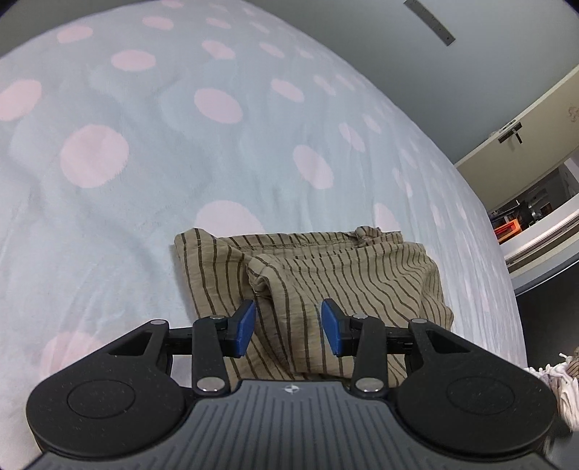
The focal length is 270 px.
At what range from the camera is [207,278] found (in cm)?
19.0

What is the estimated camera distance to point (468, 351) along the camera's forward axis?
68mm

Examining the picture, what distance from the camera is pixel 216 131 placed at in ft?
0.951

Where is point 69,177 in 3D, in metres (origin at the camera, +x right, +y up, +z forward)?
(-0.182, 0.052, 0.164)

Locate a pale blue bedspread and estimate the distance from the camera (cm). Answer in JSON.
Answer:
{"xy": [144, 180], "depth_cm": 20.8}

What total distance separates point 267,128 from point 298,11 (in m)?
1.679

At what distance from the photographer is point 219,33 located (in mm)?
434

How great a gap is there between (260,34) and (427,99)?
5.167ft

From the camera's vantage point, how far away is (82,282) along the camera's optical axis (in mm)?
144

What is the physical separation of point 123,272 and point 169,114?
0.187 meters

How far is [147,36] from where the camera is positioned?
0.303m

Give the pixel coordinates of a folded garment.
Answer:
(311, 289)

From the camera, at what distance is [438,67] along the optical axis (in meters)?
1.420

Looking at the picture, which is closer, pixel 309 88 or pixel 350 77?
pixel 309 88

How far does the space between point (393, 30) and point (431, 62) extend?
1.133 feet

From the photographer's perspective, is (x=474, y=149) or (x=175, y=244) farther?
(x=474, y=149)

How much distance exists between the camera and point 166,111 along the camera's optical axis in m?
0.258

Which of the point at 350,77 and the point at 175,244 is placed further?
the point at 350,77

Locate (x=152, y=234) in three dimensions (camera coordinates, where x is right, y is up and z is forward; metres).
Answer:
(-0.108, 0.005, 0.194)
